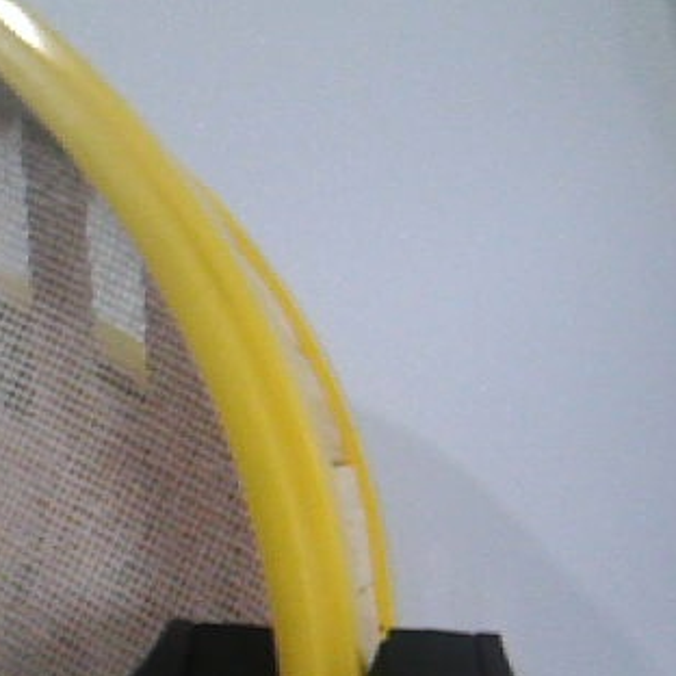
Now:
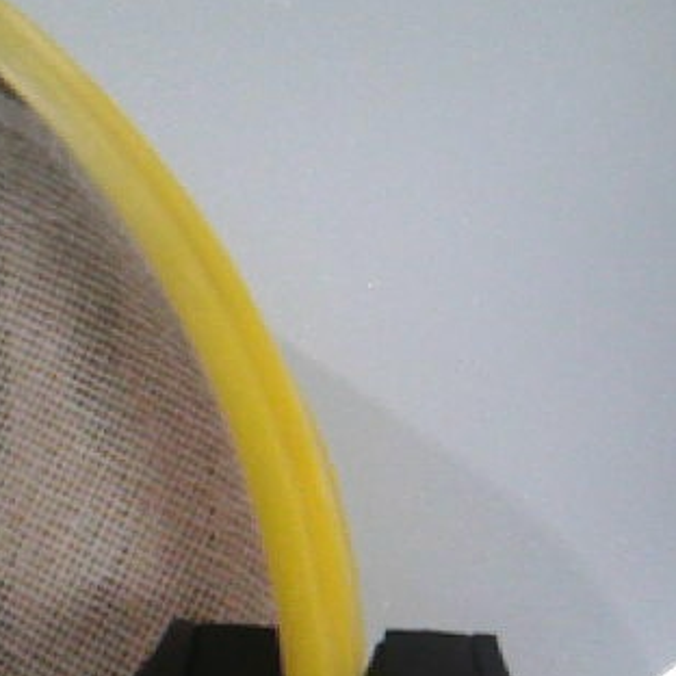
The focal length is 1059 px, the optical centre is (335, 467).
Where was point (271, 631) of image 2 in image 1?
on the gripper
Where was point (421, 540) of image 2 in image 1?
hidden
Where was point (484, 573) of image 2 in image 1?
hidden
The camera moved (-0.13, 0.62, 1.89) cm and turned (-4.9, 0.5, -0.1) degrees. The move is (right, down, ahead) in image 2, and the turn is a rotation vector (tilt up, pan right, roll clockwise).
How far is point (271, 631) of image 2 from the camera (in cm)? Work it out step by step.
Same point in image 1: it moves with the camera, so can't triangulate
Depth by eye ≈ 11.3 cm
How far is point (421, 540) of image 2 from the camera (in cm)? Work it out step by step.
Same point in image 1: hidden, so can't triangulate
Depth by eye ≈ 24.7 cm
